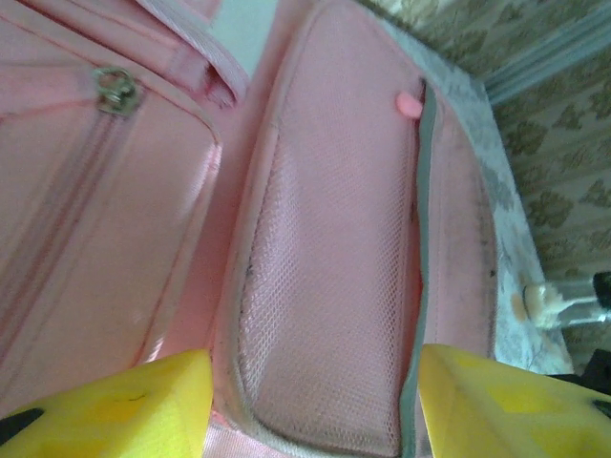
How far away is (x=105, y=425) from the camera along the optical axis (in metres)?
0.061

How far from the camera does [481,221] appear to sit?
0.694 feet

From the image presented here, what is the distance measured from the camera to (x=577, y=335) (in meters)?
0.606

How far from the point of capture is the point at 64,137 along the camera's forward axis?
107 millimetres

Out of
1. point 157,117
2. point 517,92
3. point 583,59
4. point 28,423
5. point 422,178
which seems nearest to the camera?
point 28,423

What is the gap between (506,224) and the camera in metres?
0.554

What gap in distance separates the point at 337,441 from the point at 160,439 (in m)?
0.078

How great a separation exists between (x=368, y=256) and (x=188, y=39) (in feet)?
0.370

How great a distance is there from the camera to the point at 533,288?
0.515 meters

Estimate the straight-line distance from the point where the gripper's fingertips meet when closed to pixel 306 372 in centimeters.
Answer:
3.5

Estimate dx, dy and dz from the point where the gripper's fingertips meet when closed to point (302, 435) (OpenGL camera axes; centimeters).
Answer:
(-0.4, -3.0, -2.1)

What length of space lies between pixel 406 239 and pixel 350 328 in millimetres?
62

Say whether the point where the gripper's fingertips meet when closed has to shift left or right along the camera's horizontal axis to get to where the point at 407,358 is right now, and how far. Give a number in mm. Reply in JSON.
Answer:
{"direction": "right", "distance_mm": 41}

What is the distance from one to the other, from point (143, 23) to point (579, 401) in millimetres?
164

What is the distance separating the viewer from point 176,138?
0.123m

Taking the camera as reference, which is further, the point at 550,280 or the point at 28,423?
the point at 550,280

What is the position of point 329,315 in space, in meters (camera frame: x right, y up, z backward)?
(0.008, -0.033, -0.141)

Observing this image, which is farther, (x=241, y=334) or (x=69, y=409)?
(x=241, y=334)

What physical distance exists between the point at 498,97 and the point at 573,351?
47.2 cm

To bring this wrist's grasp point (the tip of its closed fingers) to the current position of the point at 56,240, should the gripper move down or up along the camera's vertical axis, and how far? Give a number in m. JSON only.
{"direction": "up", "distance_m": 0.031}

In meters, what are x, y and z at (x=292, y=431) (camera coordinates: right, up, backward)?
(-0.005, -0.062, -0.113)

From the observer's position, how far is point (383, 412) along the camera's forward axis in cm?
14.4

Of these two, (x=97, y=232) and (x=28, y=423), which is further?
(x=97, y=232)

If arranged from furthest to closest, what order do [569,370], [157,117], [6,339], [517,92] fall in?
1. [517,92]
2. [569,370]
3. [157,117]
4. [6,339]

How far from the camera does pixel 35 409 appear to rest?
0.215ft

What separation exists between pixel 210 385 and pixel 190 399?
0.014 meters

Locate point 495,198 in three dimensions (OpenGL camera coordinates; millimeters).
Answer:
(282, 46, -558)
